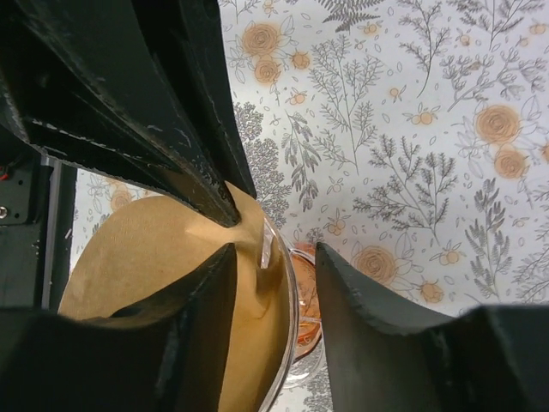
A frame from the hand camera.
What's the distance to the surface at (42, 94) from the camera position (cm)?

around 9.6 centimeters

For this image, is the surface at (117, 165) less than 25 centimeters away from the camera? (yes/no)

yes

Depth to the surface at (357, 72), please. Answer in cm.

around 35.6 centimeters

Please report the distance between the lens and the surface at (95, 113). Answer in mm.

around 105 millimeters

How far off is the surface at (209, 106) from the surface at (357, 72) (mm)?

around 294 millimeters

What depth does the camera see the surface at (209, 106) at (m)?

around 0.107 meters

